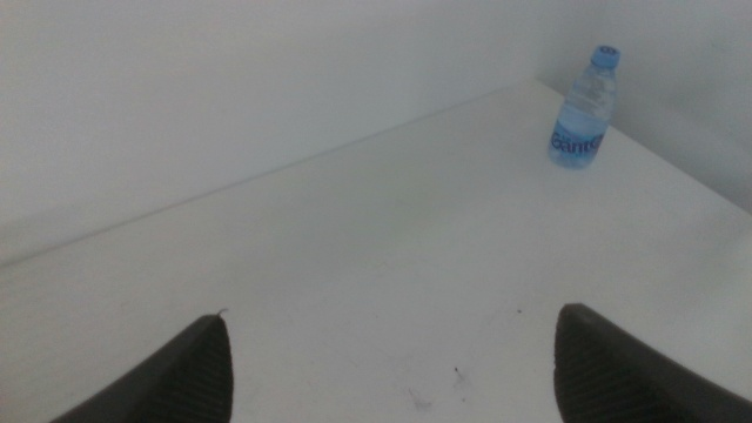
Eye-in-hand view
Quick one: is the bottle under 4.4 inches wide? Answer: yes
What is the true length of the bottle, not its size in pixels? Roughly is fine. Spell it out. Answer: six inches
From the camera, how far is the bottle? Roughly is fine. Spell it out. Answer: twenty-seven inches
